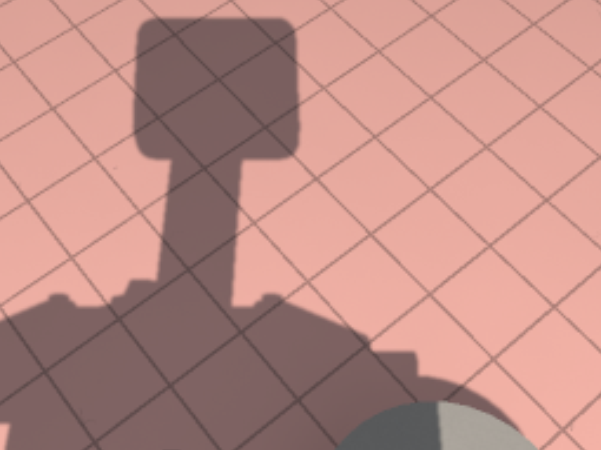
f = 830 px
<question>Work out how far the spot at pixel column 104, row 352 is from the camera's viewpoint. Measure in meters. Return JSON.</question>
<answer>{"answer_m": 0.205}</answer>
<question>The spot at pixel column 27, row 373 or the spot at pixel column 321, row 180, farther from camera? Return JSON.</question>
<answer>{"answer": "spot at pixel column 321, row 180"}</answer>
<question>Distance of the spot at pixel column 514, row 347 from the lens? Measure in meters. Return JSON.</question>
<answer>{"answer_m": 0.212}</answer>
<question>Which is the far one, the spot at pixel column 510, row 116 or the spot at pixel column 597, row 427? Return JSON.</question>
<answer>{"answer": "spot at pixel column 510, row 116"}</answer>
<question>How far is the spot at pixel column 248, row 295 from me, looking through this camera? Measure in meters. Return JSON.</question>
<answer>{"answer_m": 0.215}</answer>
<question>Please determine how far apart the spot at pixel column 248, row 295 and the spot at pixel column 514, row 347 are. Measure in meters. Return JSON.</question>
<answer>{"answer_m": 0.068}</answer>
<question>Checking: how far is the spot at pixel column 597, row 427 from the spot at pixel column 27, row 373? Measure in meters. Return JSON.</question>
<answer>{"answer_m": 0.138}</answer>
